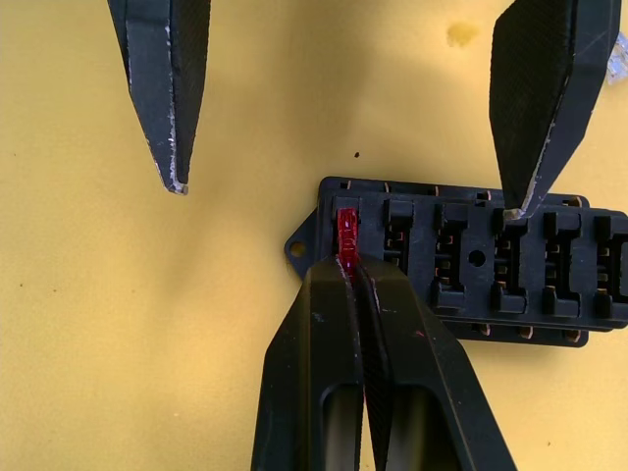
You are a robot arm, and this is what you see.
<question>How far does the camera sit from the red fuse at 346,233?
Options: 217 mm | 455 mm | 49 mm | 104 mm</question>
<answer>104 mm</answer>
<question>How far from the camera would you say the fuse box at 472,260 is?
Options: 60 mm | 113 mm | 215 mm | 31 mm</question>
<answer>113 mm</answer>
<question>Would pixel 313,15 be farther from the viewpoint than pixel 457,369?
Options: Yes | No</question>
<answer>Yes</answer>
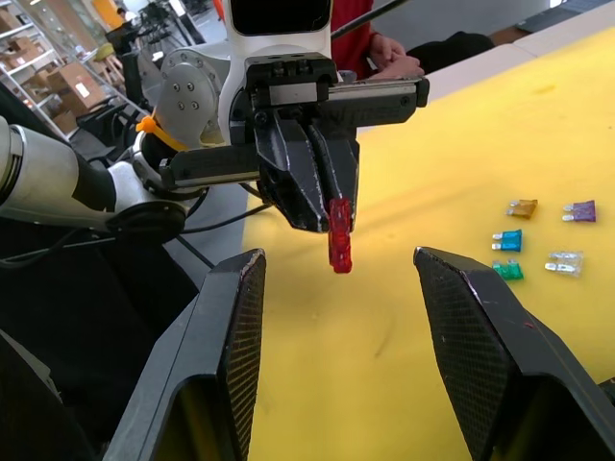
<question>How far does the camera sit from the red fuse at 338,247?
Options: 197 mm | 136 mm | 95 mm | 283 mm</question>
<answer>95 mm</answer>
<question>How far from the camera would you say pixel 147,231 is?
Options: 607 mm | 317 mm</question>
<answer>317 mm</answer>
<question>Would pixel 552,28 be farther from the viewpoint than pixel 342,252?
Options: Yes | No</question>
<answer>Yes</answer>
